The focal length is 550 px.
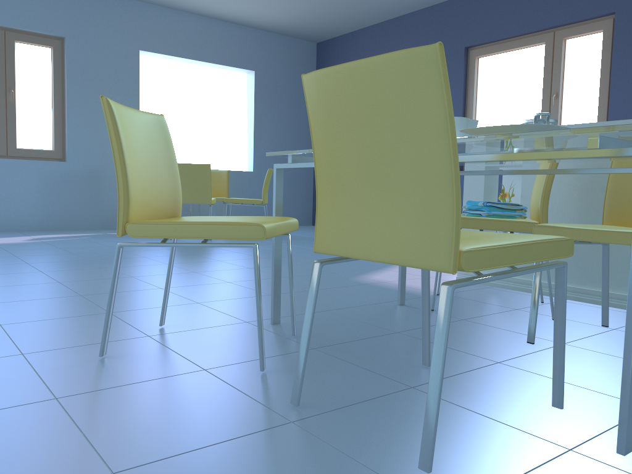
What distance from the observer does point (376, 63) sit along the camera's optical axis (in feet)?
3.05

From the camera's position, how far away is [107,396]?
1.21 metres

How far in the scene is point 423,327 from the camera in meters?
1.46

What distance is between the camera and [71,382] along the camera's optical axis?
1.29 meters

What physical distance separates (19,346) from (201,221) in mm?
679

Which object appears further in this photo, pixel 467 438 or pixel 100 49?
pixel 100 49

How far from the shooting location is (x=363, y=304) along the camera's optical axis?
7.50 ft

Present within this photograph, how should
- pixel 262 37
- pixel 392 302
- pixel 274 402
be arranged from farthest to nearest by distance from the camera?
1. pixel 262 37
2. pixel 392 302
3. pixel 274 402

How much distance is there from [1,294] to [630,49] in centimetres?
465

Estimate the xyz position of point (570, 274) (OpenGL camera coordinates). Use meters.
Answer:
(1.17, -0.17, -2.51)

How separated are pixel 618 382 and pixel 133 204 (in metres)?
1.34

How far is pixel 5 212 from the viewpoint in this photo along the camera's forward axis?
536 centimetres

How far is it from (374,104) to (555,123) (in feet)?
2.32

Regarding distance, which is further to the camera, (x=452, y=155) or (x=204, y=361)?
(x=204, y=361)

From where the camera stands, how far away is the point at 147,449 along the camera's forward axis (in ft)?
3.18

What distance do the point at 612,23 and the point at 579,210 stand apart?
2855mm

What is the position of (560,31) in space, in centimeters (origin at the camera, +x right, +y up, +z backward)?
(215, 181, -482)

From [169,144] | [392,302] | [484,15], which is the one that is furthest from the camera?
[484,15]

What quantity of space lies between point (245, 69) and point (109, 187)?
89.0 inches

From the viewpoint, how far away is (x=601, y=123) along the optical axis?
7.82ft

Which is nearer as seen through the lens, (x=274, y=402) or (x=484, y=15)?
(x=274, y=402)

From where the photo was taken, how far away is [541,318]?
6.90 feet

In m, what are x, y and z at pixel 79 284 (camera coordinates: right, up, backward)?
(-1.12, -0.22, -2.59)
